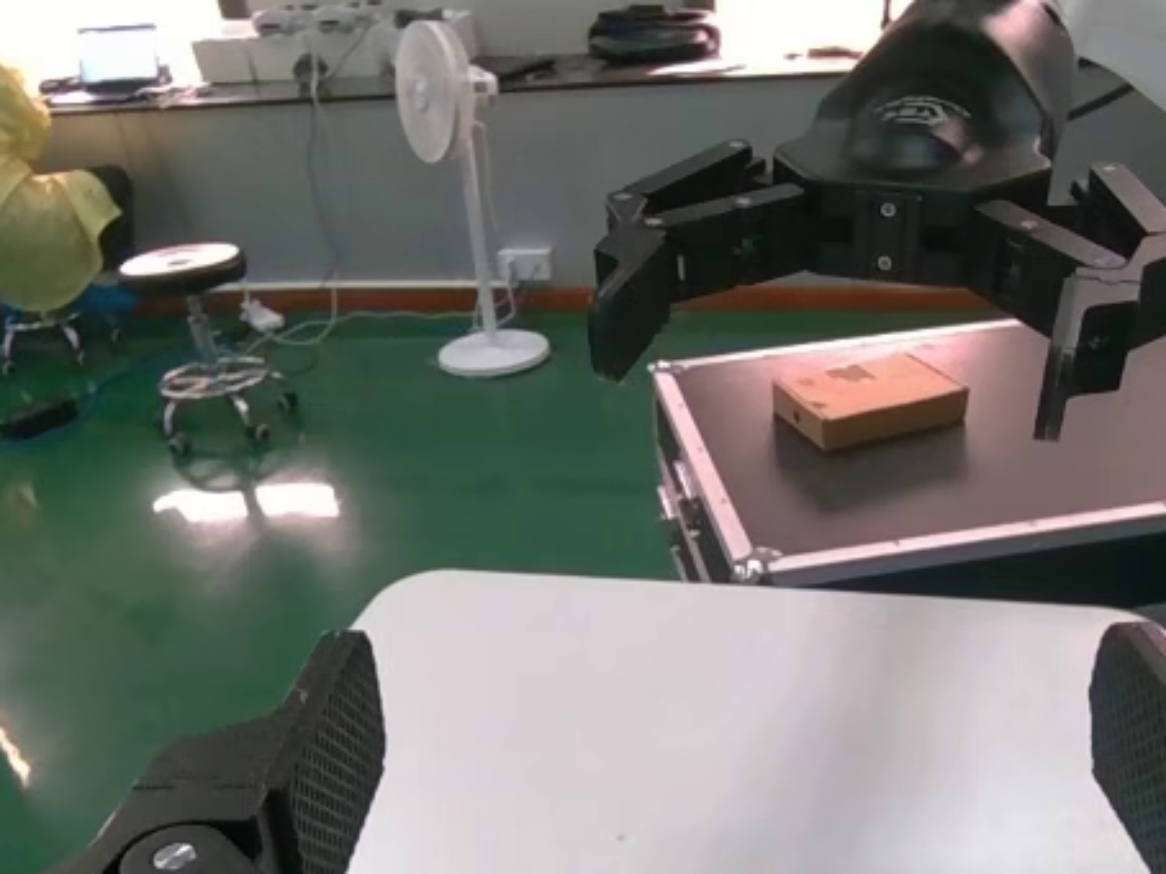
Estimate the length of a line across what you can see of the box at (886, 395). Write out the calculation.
Physical span ≈ 27.0 cm
Opposite edges: (782, 419), (952, 380)
Apparent span = √((952 - 782)² + (419 - 380)²) = 174 px
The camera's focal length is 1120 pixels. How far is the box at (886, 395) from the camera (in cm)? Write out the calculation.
Depth = focal length × physical span / apparent span = 1120 × 27.0 / 174 = 173.8 cm
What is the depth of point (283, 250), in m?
3.688
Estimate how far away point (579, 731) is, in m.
0.685
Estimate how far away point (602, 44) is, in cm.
318.0
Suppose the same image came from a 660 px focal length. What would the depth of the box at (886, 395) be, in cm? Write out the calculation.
Depth = focal length × physical span / apparent span = 660 × 27.0 / 174 = 102.4 cm
